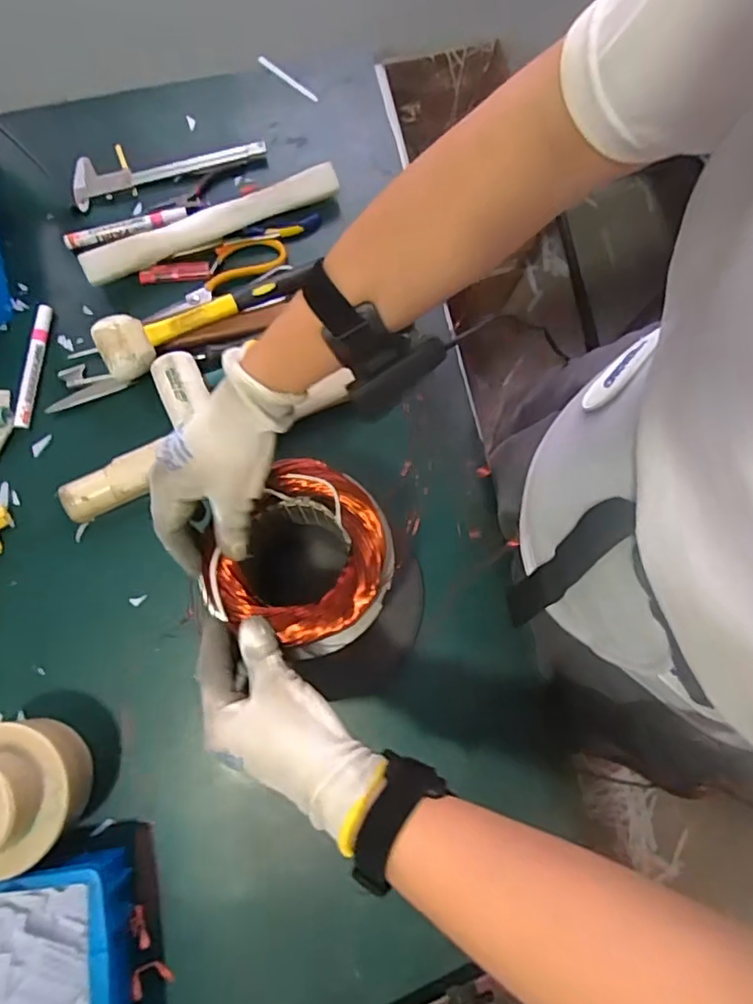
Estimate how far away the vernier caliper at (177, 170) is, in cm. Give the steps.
Edge pixels: (73, 199), (264, 142)
Physical size parallel to the image plane ~ 23.5 cm
Apparent size = sqrt((264 - 73)**2 + (199 - 142)**2) = 199 px
Focal length ~ 590 px
Distance from the camera = focal length * physical size / apparent size = 590 * 23.5 / 199 = 69.7 cm
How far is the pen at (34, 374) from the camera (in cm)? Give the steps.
Edge pixels: (47, 305), (19, 429)
Physical size parallel to the image plane ~ 13.7 cm
Apparent size = sqrt((47 - 19)**2 + (429 - 305)**2) = 127 px
Distance from the camera = focal length * physical size / apparent size = 590 * 13.7 / 127 = 63.6 cm
